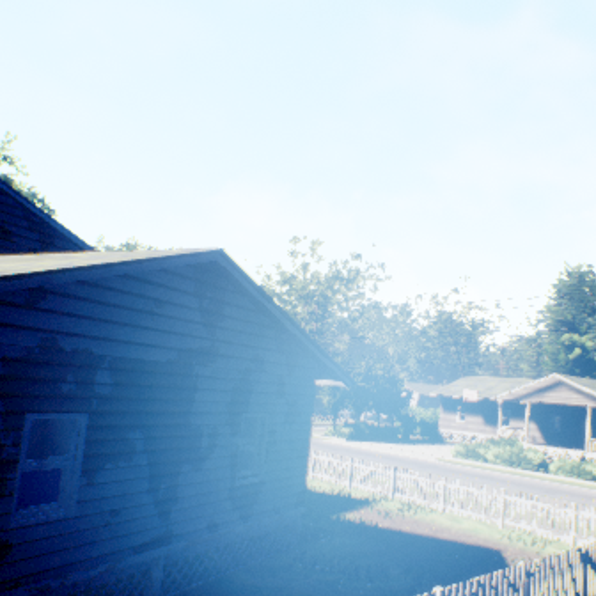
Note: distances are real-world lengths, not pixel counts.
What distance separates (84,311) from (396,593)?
8.37m

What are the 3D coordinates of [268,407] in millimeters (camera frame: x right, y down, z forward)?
(-626, 2657, 13651)

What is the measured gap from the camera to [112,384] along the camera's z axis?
32.6ft

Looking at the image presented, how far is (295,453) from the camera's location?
1462 centimetres

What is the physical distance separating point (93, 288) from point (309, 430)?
760cm

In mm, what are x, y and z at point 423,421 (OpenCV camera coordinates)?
(12640, 12481, 54895)

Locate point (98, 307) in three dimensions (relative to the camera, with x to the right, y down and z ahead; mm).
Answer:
(-3141, 206, 9717)

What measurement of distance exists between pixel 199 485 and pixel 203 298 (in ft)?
12.3

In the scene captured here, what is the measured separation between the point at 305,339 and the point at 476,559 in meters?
7.43

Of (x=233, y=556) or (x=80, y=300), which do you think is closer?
(x=80, y=300)

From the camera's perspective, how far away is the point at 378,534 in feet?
53.7

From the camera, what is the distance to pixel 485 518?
61.7 feet

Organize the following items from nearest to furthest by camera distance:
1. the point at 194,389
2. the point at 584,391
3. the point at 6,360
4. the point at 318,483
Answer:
the point at 6,360 → the point at 194,389 → the point at 318,483 → the point at 584,391

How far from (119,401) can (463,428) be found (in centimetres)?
4844

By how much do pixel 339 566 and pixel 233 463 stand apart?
373cm

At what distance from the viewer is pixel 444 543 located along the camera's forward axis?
15.7m

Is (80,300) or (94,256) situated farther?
(94,256)

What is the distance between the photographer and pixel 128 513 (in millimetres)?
10156

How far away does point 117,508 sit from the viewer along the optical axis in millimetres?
9969

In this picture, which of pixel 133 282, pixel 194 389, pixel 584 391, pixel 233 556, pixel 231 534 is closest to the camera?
pixel 133 282

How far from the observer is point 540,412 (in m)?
47.1

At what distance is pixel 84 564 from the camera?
9414 millimetres

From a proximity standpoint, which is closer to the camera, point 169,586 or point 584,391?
point 169,586
